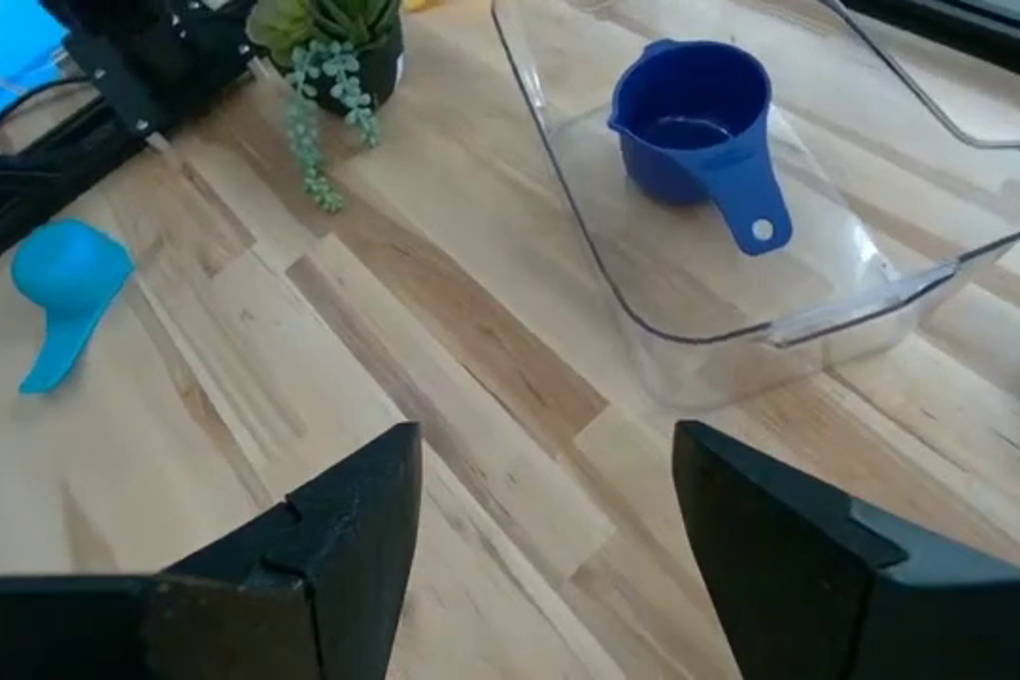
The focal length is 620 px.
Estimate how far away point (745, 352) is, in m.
0.329
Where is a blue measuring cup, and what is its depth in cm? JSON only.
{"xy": [694, 91], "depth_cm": 39.1}
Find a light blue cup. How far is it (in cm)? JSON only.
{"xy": [72, 267], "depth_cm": 43.4}
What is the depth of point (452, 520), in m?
0.324
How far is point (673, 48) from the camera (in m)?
0.374
